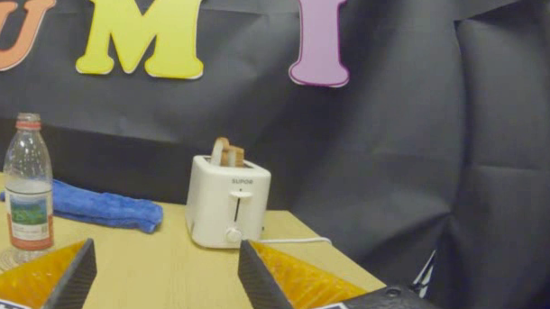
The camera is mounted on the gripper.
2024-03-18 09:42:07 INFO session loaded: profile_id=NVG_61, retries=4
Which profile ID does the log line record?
NVG_61
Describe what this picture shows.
A robot gripper's two orange-padded fingers reach toward a wooden table with several household items on it, in front of a black backdrop with colourful letters.
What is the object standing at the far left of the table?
It is a clear plastic bottle with a label and a reddish cap.
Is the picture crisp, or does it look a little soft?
It looks a little soft, with fine details slightly blurred.
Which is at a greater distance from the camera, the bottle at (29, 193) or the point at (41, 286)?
the bottle at (29, 193)
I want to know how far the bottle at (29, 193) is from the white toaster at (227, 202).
30.3 centimetres
